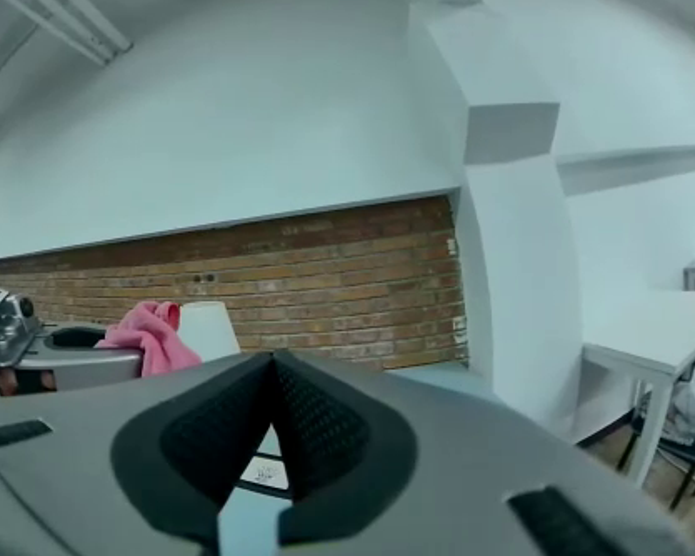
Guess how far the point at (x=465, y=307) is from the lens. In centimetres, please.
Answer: Depth: 101.2 cm.
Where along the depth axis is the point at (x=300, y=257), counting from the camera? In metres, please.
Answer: The camera is 0.990 m from the point at (x=300, y=257).
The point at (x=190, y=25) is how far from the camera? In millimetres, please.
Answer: That's 748 mm.
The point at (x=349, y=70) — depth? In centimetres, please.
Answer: It's roughly 81.5 cm from the lens.
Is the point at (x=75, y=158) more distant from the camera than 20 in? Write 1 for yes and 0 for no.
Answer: 1
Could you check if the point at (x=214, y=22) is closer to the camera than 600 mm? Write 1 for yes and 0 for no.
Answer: 0
